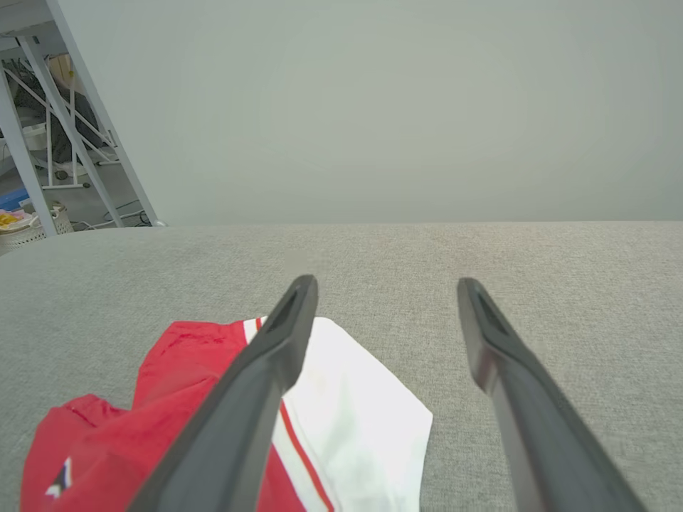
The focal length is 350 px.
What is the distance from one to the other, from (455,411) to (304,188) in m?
0.568

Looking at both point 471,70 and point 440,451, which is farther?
point 471,70

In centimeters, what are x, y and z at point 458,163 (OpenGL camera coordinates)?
(20.2, 16.0, -58.4)

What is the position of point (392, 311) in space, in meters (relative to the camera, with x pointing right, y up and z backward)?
(0.042, -0.045, -0.283)

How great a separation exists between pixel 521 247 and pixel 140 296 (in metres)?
0.384

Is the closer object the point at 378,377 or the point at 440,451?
the point at 440,451

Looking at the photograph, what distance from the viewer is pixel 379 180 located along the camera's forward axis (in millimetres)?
644

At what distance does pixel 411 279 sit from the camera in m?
0.316

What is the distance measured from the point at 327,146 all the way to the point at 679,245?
1.717 feet

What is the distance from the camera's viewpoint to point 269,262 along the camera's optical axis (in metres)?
0.382

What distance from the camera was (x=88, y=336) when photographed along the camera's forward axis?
0.320 metres

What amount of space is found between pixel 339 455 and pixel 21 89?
9.568 feet

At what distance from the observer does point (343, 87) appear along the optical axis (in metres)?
0.573

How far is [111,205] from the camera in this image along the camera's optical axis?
146.2 cm

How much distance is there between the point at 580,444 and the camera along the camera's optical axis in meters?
0.055

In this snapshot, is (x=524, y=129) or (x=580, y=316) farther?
(x=524, y=129)

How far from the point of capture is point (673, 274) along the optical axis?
0.271 metres

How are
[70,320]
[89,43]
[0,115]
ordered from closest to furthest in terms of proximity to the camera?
[70,320] → [89,43] → [0,115]

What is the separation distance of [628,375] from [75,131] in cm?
171.2

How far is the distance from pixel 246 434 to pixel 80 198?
248.3 cm

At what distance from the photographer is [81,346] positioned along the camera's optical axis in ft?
1.019

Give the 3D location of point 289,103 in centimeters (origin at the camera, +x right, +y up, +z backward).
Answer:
(-8.9, 26.6, -61.4)

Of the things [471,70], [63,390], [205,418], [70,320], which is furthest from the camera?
[471,70]
